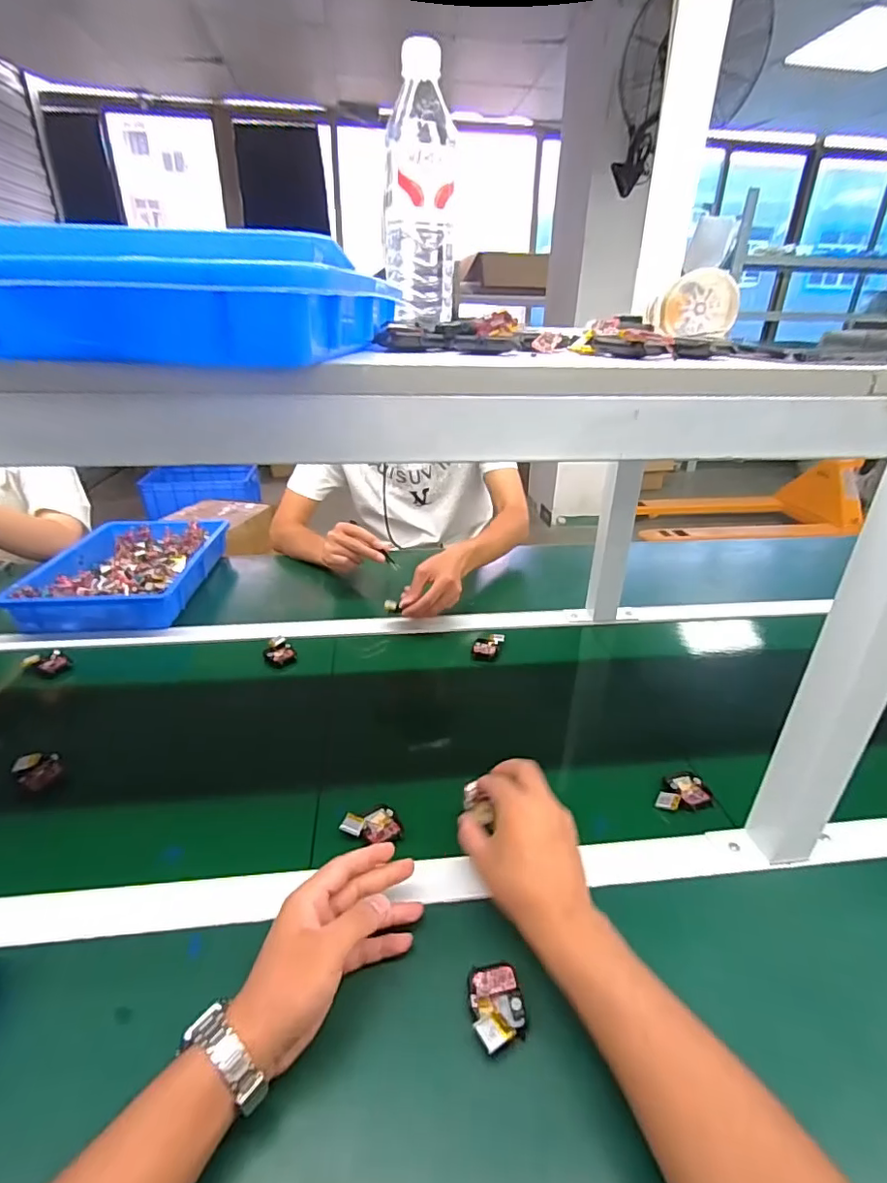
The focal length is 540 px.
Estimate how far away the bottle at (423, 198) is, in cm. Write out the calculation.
Endpoints: (423, 35), (416, 324)
Actual size ≈ 25.7 cm
Size in the image = √((423 - 416)² + (324 - 35)²) = 289 px
Distance = focal length × actual size / size in the image = 540 × 25.7 / 289 = 48.0 cm
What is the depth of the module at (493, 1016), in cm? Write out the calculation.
Endpoints: (477, 967), (496, 1056)
Actual size ≈ 6.4 cm
Size in the image = √((496 - 477)² + (1056 - 967)²) = 91 px
Distance = focal length × actual size / size in the image = 540 × 6.4 / 91 = 38.0 cm
